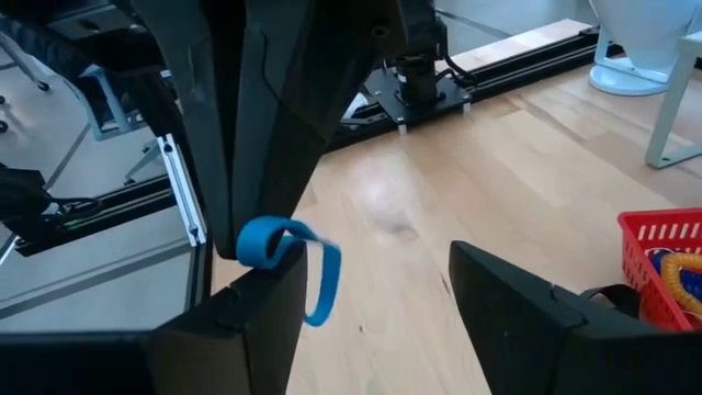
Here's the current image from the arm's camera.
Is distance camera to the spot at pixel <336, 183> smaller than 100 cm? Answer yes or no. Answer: Yes
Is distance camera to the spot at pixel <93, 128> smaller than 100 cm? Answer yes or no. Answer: No
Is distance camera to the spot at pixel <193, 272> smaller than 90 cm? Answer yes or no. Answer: Yes
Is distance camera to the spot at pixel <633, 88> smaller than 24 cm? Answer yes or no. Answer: No
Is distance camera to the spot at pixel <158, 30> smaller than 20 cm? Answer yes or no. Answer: Yes
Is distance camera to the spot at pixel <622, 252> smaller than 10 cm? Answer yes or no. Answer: No
